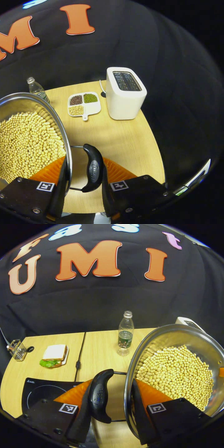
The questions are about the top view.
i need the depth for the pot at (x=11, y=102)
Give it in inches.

Approximately 5.5 inches.

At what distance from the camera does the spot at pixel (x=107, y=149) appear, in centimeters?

Maybe 33.0 centimeters.

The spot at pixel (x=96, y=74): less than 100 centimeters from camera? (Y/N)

Y

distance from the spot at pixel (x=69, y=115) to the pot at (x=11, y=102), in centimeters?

Somewhere around 28.4 centimeters.

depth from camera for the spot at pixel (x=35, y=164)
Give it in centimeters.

I'd estimate 12.9 centimeters.

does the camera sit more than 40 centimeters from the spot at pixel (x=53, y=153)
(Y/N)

N

